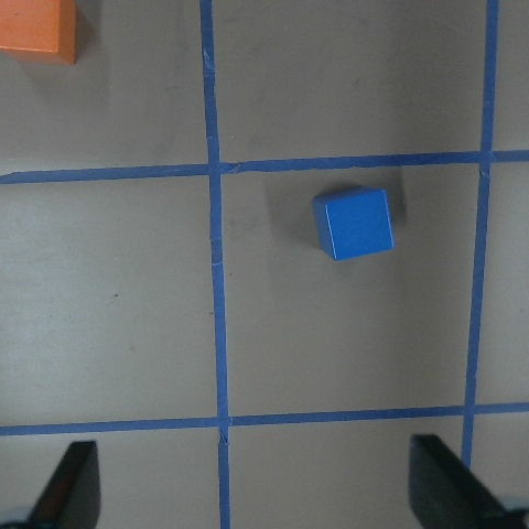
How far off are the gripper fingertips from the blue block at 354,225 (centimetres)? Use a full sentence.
Measured at the fingertips, my distance to the blue block at 354,225 is 28.2 centimeters.
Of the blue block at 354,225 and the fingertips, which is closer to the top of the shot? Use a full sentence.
The blue block at 354,225 is nearer the top of the shot than the fingertips.
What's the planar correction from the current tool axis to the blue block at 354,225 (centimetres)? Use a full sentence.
The in-plane displacement from the gripper axis to the blue block at 354,225 amounts to 10.0 centimeters to the right and 6.1 centimeters up.
